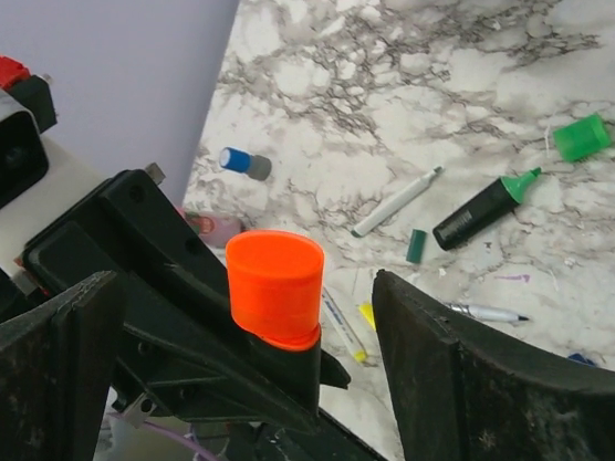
L/R of the highlighter w.r.t. gripper = right
the highlighter along-axis offset from the fingertips (centimeters) = 17.2
the orange cap horizontal offset from tool tip (centimeters; positive means right) = 0.8
